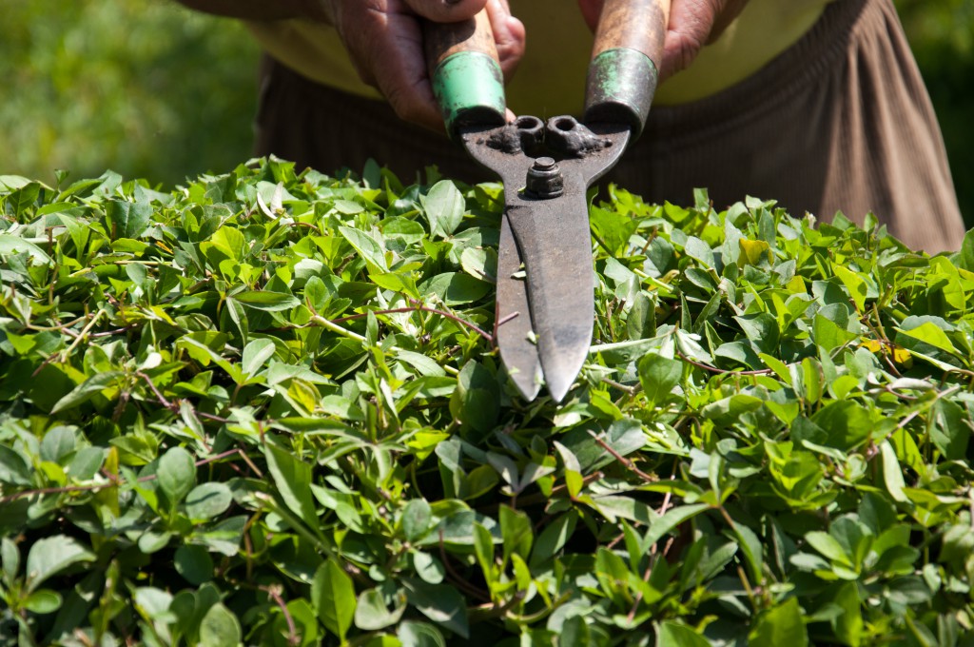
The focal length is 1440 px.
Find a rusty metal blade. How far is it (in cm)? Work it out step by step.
Position in the image: (558, 279)
Opposite edges: (564, 396), (566, 177)
Apparent span = √((566 - 564)² + (396 - 177)²) = 219 px
True span ≈ 11.8 cm
Distance = focal length × true span / apparent span = 1440 × 11.8 / 219 = 77.6 cm
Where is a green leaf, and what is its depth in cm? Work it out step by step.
Position in the image: (292, 482)
Opposite edges: (272, 442), (316, 527)
Apparent span = √((316 - 272)² + (527 - 442)²) = 96 px
True span ≈ 4.6 cm
Distance = focal length × true span / apparent span = 1440 × 4.6 / 96 = 69.0 cm
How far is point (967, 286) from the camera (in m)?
0.842
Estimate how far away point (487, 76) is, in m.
0.955
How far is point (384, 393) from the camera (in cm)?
73.0
